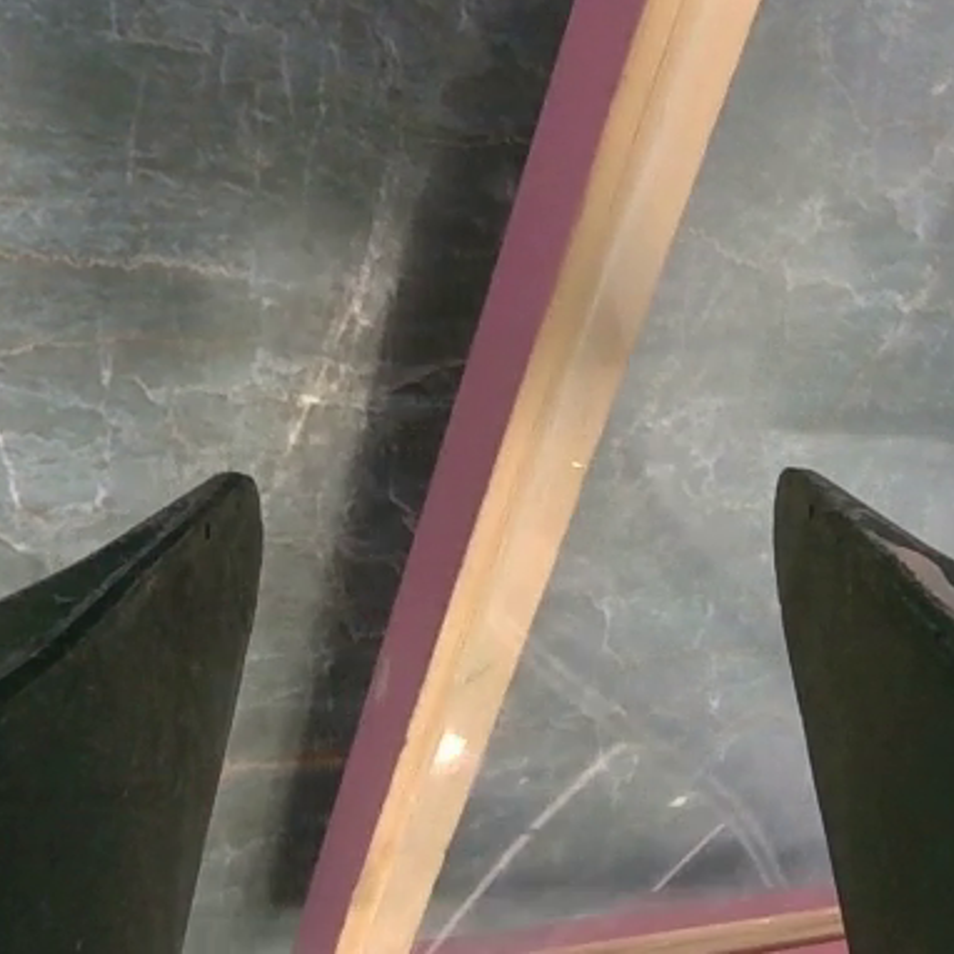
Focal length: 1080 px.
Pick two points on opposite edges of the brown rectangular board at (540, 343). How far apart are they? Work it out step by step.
Physical size ≈ 2.5 cm
Endpoints: (480, 323), (622, 371)
Size in the image = sqrt((622 - 480)^2 + (371 - 323)^2) = 150 px
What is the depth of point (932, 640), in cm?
8.9
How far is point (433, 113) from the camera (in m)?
0.162
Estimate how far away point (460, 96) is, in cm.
16.2
